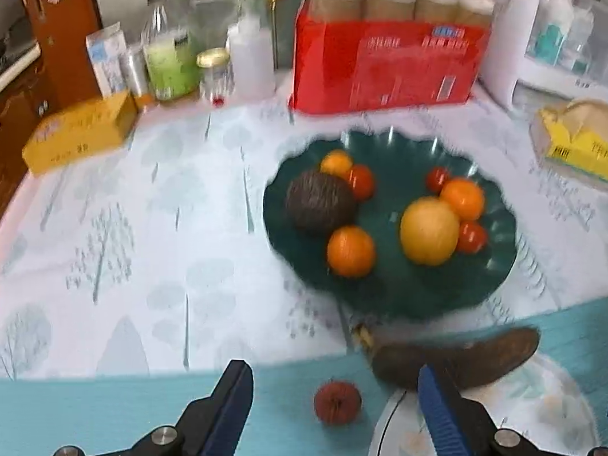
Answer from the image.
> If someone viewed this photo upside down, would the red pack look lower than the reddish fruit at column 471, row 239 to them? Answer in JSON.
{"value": "yes"}
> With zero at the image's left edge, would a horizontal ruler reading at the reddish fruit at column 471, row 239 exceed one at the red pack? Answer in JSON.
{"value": "yes"}
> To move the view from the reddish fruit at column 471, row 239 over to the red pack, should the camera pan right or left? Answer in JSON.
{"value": "left"}
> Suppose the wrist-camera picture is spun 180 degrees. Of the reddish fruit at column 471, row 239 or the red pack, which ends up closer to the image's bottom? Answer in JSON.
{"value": "the red pack"}
